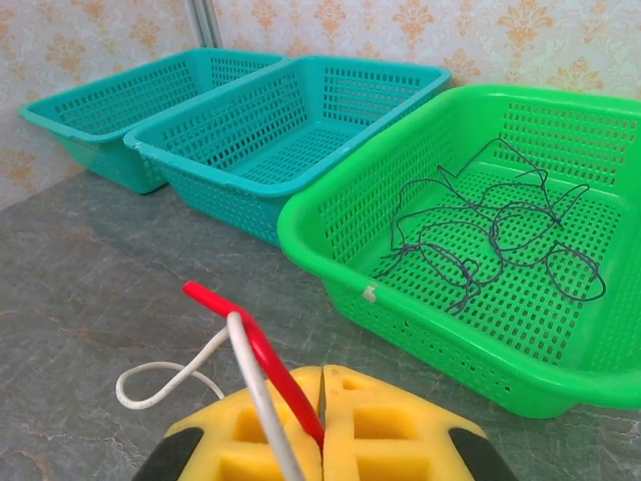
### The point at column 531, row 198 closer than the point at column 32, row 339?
No.

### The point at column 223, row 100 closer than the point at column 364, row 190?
No.

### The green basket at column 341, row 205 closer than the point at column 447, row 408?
No.

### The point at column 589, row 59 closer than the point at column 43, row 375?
No.

